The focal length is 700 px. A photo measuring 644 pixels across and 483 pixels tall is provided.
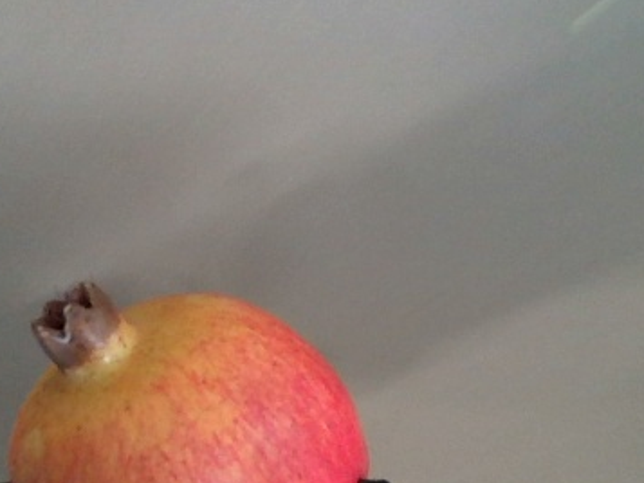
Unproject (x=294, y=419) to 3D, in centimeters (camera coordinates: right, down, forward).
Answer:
(-0.6, 3.5, 13.6)

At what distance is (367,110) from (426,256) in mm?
51

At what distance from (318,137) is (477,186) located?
2.08 inches

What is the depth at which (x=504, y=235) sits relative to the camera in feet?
0.761

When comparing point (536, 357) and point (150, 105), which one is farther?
point (536, 357)

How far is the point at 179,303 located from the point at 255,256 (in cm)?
7.0

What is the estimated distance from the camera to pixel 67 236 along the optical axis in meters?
0.206

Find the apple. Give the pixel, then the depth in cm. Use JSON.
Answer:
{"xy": [188, 473], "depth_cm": 12.3}

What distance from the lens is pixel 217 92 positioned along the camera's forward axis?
0.202m

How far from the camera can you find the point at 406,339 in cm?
23.8

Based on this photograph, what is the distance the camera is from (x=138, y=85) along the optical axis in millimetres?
197

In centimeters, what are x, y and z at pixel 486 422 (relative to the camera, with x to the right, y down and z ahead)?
(5.7, 6.4, 25.4)

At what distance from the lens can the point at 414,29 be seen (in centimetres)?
20.7

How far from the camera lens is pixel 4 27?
185mm

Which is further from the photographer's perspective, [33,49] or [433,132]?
[433,132]

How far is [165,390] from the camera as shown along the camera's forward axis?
12.9cm

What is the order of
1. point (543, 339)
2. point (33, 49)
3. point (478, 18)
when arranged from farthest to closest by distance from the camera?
1. point (543, 339)
2. point (478, 18)
3. point (33, 49)

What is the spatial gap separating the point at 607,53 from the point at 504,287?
7.8cm
